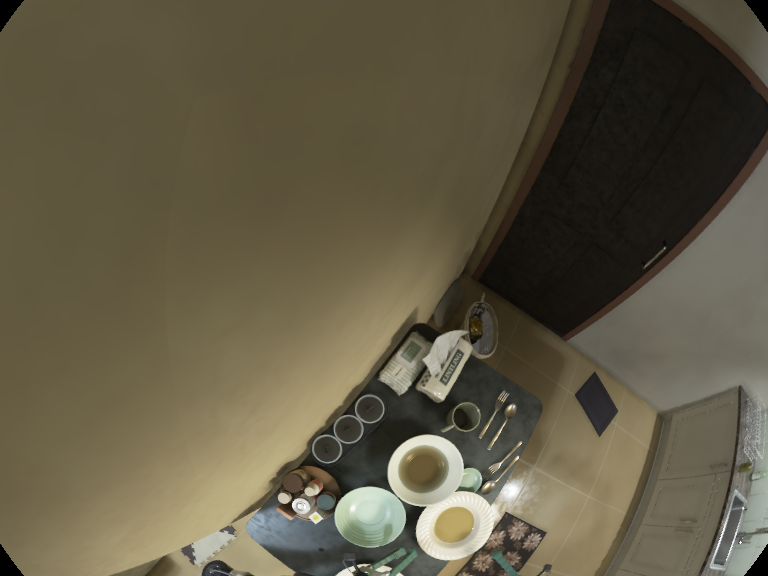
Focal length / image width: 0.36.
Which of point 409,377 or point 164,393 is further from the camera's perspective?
point 409,377

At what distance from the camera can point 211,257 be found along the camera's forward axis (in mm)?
142

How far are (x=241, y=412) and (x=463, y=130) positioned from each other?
497 millimetres

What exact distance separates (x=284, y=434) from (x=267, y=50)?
580 millimetres

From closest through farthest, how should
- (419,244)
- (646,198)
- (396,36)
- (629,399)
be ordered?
(396,36), (419,244), (646,198), (629,399)

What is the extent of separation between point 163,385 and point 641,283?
1815 millimetres

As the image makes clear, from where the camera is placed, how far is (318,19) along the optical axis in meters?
0.095

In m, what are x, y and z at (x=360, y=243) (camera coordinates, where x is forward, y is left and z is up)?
(0.309, 0.026, 0.050)

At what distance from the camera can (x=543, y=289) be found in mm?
1624

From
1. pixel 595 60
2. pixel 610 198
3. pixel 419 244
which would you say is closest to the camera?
pixel 419 244

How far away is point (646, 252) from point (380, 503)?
160.1 cm

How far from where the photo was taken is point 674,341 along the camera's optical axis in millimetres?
1050

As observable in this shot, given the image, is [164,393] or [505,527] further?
[505,527]

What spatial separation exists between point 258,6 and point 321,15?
0.132ft

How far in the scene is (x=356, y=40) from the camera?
0.408 feet

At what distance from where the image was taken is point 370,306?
48.5cm

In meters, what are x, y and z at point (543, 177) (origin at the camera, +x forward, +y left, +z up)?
(1.130, -0.779, 0.540)

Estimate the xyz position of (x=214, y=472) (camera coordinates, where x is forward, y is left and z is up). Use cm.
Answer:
(28.5, 24.4, -26.6)

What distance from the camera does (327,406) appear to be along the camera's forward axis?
0.669 meters

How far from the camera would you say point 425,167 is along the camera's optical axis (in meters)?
0.337

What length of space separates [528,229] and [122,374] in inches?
65.66

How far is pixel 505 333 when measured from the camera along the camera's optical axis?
1803mm

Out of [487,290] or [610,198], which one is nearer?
[610,198]
